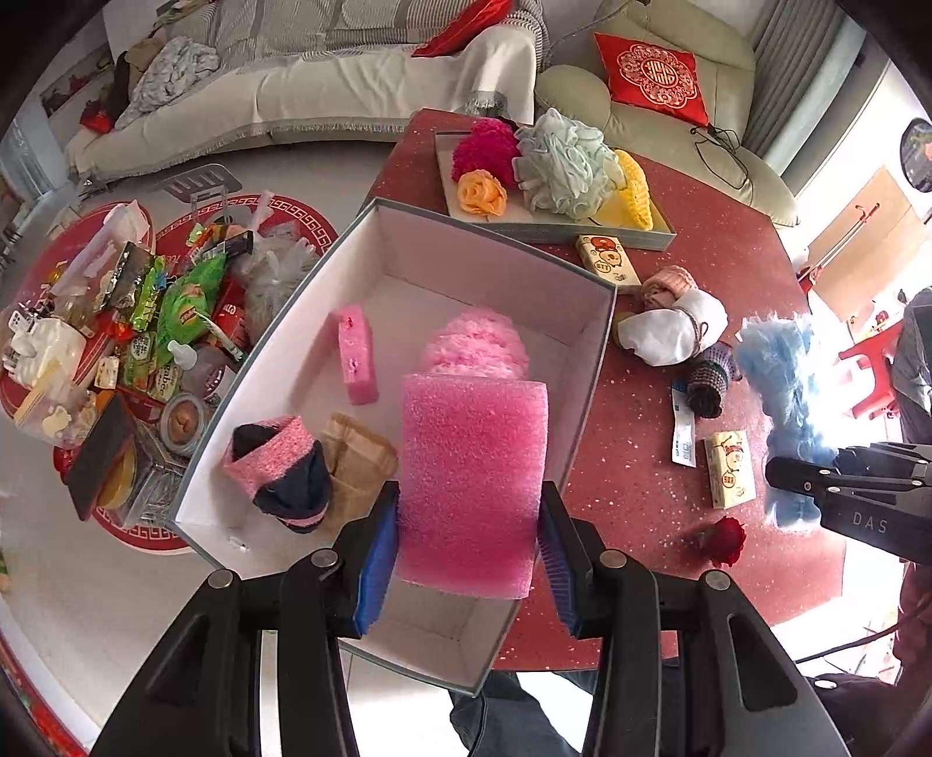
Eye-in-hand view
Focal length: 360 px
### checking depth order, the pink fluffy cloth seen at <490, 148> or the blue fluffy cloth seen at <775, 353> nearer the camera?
the blue fluffy cloth

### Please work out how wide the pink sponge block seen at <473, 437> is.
41 mm

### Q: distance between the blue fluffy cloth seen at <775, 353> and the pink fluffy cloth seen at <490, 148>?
367 mm

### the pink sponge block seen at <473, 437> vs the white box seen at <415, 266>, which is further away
the white box

